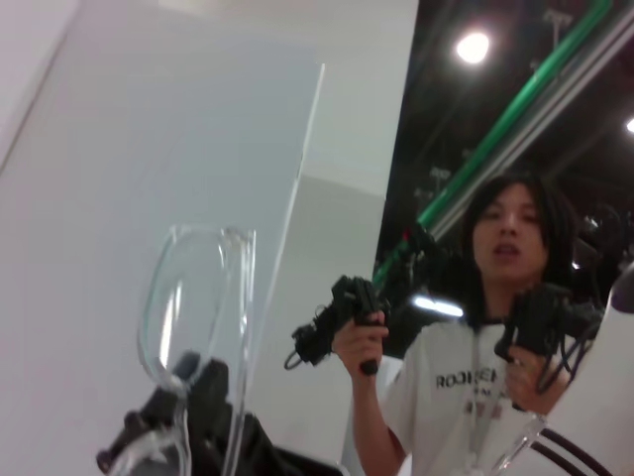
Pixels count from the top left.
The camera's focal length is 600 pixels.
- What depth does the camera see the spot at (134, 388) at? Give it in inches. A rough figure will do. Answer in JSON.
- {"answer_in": 29}
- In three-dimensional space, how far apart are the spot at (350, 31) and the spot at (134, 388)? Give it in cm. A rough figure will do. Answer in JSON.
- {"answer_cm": 206}
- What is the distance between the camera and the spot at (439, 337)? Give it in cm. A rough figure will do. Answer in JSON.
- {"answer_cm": 103}
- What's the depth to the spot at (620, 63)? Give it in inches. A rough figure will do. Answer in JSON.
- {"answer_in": 130}
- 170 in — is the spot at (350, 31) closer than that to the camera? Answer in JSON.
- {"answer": true}
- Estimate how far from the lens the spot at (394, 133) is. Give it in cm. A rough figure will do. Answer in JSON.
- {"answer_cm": 234}
